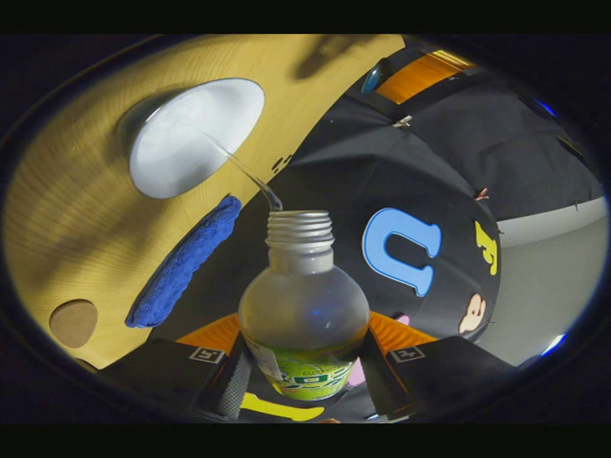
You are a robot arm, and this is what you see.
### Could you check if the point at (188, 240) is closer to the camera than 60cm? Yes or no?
Yes.

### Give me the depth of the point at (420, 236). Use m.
Approx. 0.546m.

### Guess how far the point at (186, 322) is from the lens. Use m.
Approx. 0.414m.

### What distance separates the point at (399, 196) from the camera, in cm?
Approx. 54.5cm.

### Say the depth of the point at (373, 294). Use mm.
Approx. 498mm.

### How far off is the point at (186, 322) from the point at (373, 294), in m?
Approx. 0.512m.

